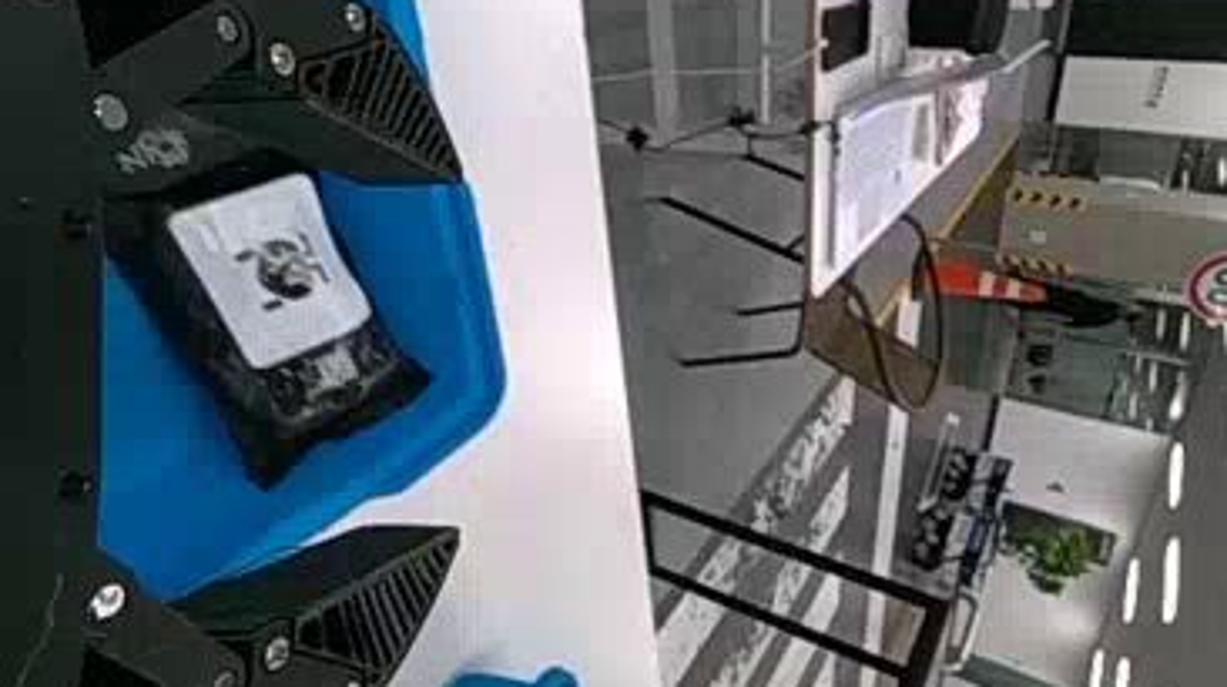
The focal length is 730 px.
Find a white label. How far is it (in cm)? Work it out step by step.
Pixel: (253, 236)
Edge pixels: (236, 196), (308, 351)
Apparent size = √((308 - 236)² + (351 - 196)²) = 171 px
Physical size ≈ 6.5 cm
Distance from the camera = focal length · physical size / apparent size = 730 · 6.5 / 171 = 27.7 cm
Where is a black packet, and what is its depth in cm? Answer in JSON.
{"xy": [300, 400], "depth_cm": 29.7}
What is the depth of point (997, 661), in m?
8.470
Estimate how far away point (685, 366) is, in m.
2.288
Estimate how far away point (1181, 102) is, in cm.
829.0
